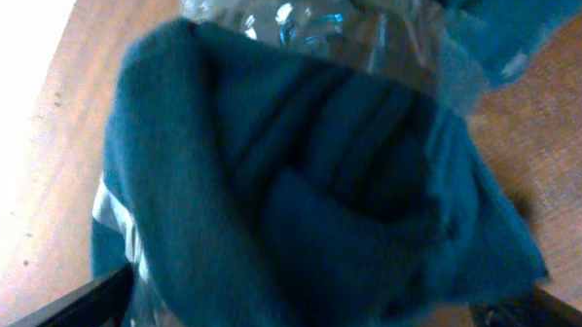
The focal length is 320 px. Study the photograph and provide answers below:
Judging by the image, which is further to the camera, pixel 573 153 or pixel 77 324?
pixel 573 153

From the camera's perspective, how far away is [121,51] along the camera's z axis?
0.780 feet

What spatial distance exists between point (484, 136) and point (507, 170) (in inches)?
0.49

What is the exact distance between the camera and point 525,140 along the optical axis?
0.09 m

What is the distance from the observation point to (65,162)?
11.37 inches

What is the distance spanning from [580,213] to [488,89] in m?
0.04

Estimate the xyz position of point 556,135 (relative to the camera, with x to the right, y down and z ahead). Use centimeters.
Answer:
(7.6, -0.8, 8.9)

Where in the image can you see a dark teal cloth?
(306, 194)

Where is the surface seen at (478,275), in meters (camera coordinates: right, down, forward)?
(0.048, 0.029, 0.080)

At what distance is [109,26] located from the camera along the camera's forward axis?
0.25 m

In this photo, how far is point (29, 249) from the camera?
0.33 metres

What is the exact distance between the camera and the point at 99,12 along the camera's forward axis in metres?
0.26

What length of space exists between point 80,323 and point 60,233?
0.28m

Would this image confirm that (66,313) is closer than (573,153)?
Yes

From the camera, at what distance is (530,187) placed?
92 mm

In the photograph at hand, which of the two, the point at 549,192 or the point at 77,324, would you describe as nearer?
the point at 77,324

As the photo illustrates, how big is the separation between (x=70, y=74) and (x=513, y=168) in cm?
34.4

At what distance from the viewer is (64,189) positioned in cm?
28.8
